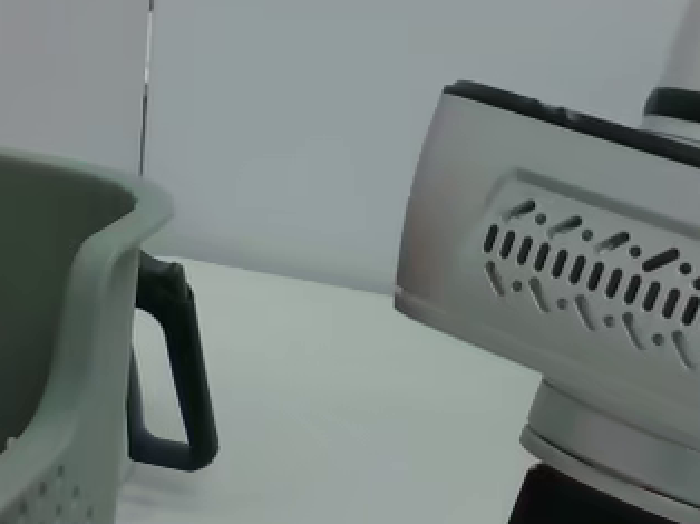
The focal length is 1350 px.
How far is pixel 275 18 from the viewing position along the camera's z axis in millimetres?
897

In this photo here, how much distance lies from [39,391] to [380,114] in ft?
1.795

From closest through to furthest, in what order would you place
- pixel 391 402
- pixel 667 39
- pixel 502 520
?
1. pixel 502 520
2. pixel 391 402
3. pixel 667 39

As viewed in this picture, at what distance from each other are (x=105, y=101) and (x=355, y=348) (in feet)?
0.765

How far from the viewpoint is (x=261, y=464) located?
0.646 m

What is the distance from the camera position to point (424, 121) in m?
0.899

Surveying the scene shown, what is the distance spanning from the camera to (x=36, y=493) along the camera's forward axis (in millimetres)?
288

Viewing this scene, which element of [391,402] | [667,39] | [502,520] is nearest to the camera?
[502,520]

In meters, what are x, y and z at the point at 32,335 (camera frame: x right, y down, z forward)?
(-0.090, 0.021, 0.379)

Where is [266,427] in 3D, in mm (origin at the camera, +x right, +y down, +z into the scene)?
(-42, 84, 687)

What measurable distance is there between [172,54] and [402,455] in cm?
36.8

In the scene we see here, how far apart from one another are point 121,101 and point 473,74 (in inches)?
9.11

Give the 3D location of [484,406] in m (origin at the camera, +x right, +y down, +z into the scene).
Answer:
(0.074, 0.080, 0.750)

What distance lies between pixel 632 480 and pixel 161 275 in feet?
1.049

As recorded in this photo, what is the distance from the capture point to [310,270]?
3.082 ft

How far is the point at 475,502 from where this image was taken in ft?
2.085

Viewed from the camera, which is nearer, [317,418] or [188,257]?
[317,418]

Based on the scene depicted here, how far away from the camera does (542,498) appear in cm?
27.4

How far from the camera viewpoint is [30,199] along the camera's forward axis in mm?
370

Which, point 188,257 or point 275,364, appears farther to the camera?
point 188,257

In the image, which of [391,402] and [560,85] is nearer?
[391,402]

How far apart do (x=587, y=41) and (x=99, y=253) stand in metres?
0.622

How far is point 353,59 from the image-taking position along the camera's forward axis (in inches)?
35.25
